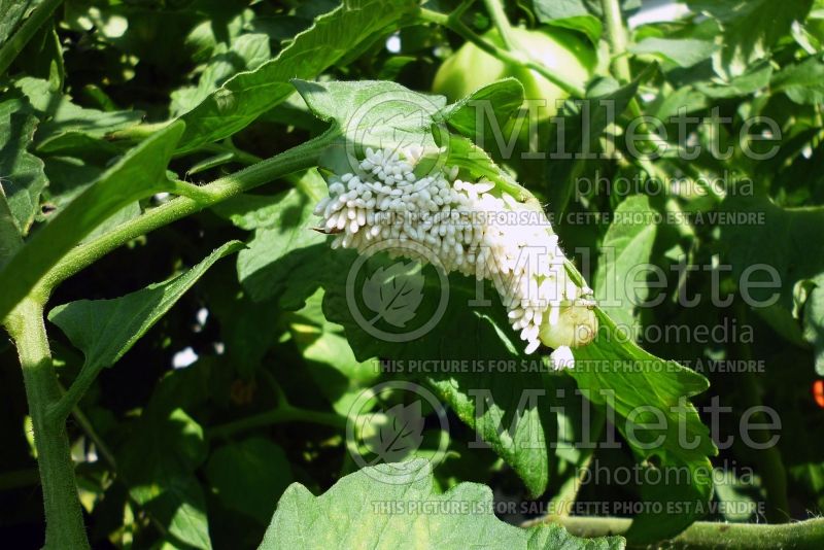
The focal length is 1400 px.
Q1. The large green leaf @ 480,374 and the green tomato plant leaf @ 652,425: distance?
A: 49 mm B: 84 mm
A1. A: 49 mm

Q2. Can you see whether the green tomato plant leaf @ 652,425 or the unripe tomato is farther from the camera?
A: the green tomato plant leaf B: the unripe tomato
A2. B: the unripe tomato

